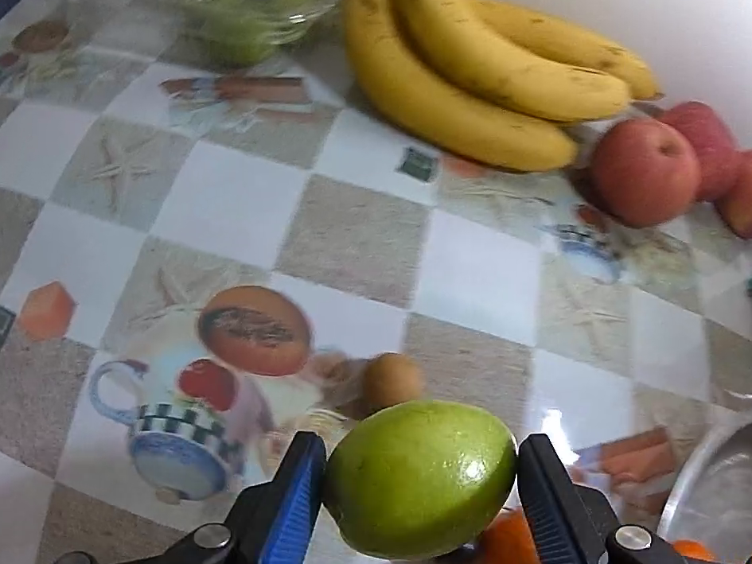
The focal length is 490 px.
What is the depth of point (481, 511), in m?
0.105
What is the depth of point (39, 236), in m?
0.190
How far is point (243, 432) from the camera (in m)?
0.191
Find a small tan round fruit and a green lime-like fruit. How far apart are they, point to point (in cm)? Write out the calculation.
Small tan round fruit: pixel (391, 377), depth ~ 19.6 cm
Green lime-like fruit: pixel (418, 477), depth ~ 9.9 cm
Gap across the image ~ 1.3 cm
Depth gap = 19.6 - 9.9 = 9.7 cm
Distance = sqrt(gap across the image**2 + depth gap**2) = sqrt(1.3**2 + 9.7**2) = 9.8 cm
